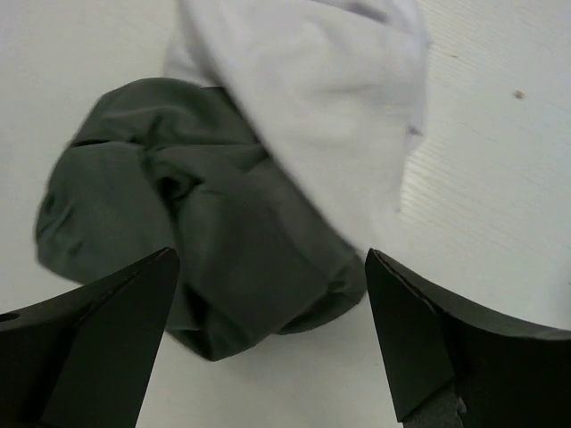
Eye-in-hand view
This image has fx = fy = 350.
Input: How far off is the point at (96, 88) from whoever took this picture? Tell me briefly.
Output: Estimated at 280 mm.
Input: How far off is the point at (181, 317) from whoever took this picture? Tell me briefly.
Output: Estimated at 188 mm.
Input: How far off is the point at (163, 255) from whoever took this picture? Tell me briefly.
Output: Estimated at 133 mm.
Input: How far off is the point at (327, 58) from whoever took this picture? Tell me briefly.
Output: Estimated at 178 mm.
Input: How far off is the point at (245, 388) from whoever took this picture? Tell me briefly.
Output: Estimated at 284 mm.
